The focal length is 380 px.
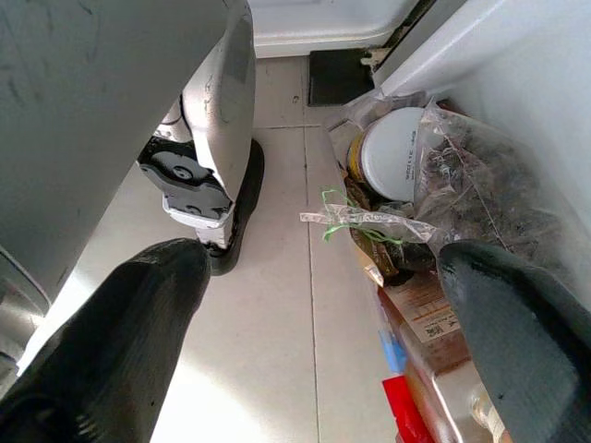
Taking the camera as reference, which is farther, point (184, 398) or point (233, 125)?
point (184, 398)

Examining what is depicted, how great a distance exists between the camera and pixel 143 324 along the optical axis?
0.065m

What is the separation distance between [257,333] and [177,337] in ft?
1.686

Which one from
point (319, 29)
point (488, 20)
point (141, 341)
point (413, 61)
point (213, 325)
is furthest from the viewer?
point (213, 325)

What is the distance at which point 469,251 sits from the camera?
8.8 cm

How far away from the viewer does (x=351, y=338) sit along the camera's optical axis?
571mm

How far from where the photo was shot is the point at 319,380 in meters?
0.576

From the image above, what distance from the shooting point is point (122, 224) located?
55.4cm

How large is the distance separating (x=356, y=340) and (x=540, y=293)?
535 millimetres

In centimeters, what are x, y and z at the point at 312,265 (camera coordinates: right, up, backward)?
(3.0, -7.4, -56.8)

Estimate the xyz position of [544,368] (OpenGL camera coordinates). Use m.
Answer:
(0.044, -0.027, -0.065)

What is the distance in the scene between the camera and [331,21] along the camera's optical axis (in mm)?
411

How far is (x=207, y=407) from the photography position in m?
0.582

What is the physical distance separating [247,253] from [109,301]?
0.506m

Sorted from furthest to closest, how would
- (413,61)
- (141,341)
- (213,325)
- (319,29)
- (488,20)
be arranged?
(213,325)
(319,29)
(413,61)
(488,20)
(141,341)

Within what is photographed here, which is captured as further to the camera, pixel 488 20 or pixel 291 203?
pixel 291 203

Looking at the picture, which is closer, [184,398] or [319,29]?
[319,29]

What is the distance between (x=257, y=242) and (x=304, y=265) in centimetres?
8.0

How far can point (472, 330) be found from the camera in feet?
0.289

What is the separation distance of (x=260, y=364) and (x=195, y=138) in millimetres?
454

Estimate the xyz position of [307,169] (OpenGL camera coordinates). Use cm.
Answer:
(2.1, 7.4, -56.9)

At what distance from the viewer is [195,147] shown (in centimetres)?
22.2

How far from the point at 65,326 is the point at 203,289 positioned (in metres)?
0.042
